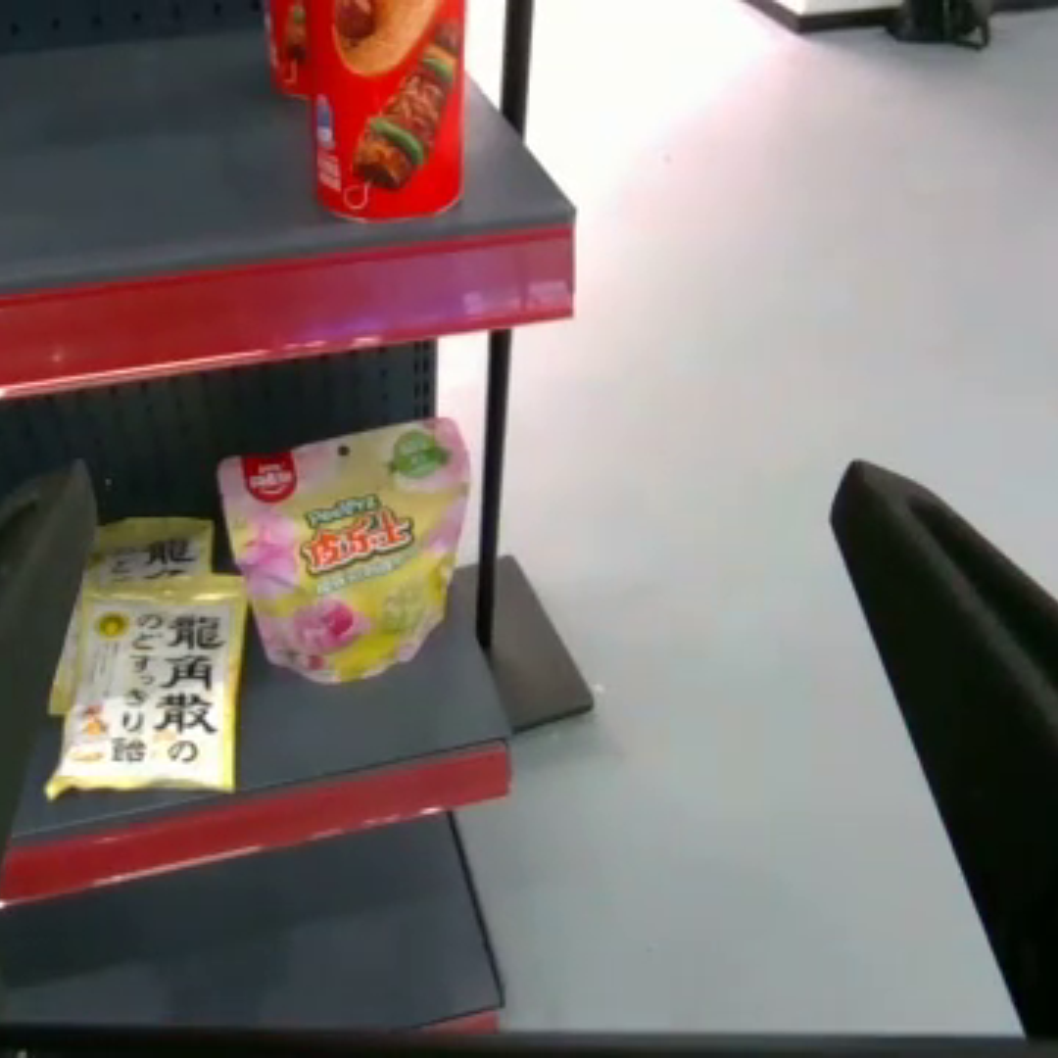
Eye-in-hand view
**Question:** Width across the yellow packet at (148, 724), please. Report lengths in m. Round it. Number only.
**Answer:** 0.12

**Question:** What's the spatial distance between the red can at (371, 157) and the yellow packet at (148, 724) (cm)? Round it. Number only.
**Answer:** 46

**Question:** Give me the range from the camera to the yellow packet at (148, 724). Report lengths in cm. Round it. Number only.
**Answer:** 71

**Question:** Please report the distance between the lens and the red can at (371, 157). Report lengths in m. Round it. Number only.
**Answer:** 0.39

